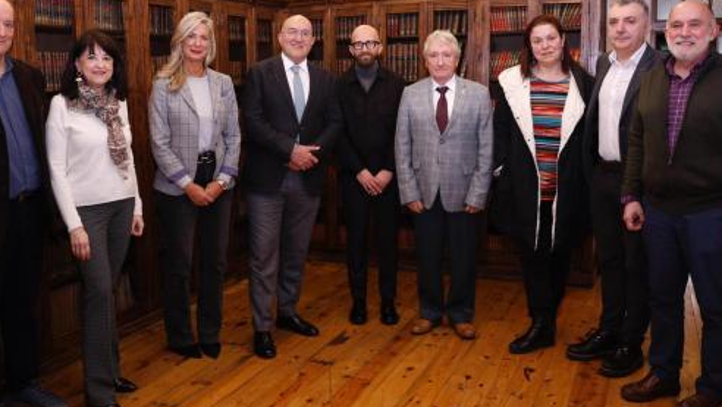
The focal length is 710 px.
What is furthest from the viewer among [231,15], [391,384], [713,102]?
[231,15]

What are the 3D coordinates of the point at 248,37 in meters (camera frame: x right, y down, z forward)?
(-0.86, -1.27, 5.35)

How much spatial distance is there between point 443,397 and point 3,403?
1.95 m

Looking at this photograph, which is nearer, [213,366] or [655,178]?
[655,178]

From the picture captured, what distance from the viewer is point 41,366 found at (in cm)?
354

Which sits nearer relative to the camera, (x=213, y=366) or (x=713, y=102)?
(x=713, y=102)

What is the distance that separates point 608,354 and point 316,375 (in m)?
1.47

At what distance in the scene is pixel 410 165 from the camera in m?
3.94

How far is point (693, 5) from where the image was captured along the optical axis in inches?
113

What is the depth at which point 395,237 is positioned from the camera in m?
4.19

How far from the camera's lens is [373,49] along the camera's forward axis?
13.2 feet

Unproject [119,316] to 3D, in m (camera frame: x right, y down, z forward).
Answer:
(-1.42, 0.67, 4.13)

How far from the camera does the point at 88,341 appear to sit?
306cm

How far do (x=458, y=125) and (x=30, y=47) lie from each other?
7.32 ft

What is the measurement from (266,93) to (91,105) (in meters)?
1.07

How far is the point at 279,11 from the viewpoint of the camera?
5799 millimetres

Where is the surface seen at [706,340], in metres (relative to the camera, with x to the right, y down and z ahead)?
(1.43, 0.56, 3.00)

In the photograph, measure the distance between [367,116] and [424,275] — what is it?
0.97 meters

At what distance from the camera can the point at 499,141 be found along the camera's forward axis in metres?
3.83

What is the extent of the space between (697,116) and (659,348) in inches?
41.7

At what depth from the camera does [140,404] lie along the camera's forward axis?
10.5 ft

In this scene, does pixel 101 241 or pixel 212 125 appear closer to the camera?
pixel 101 241

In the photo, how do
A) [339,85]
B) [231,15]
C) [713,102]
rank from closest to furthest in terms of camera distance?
[713,102], [339,85], [231,15]
